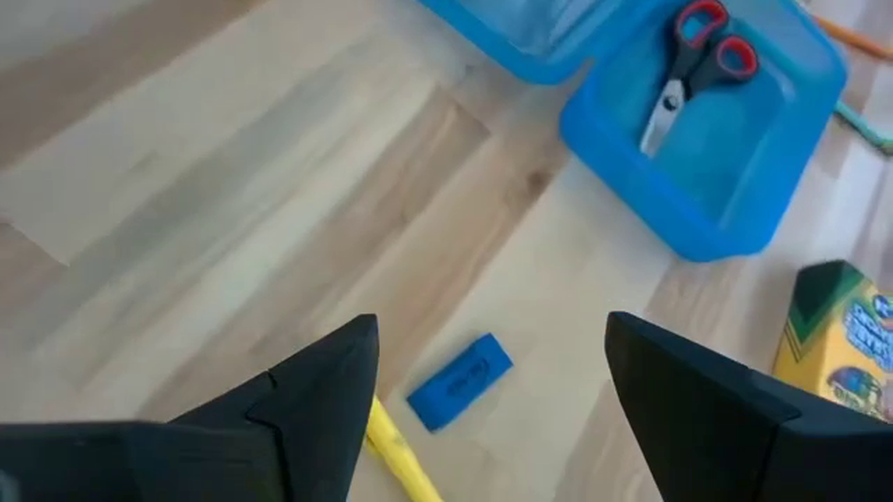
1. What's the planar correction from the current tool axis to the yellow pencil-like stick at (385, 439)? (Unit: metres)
Left by 0.038 m, down by 0.083 m.
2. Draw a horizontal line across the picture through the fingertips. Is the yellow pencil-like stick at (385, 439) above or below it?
Below.
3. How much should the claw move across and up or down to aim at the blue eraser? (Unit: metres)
Left by 0.006 m, down by 0.070 m.
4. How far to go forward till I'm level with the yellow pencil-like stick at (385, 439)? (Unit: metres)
0.056 m.
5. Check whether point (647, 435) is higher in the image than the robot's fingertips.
No.
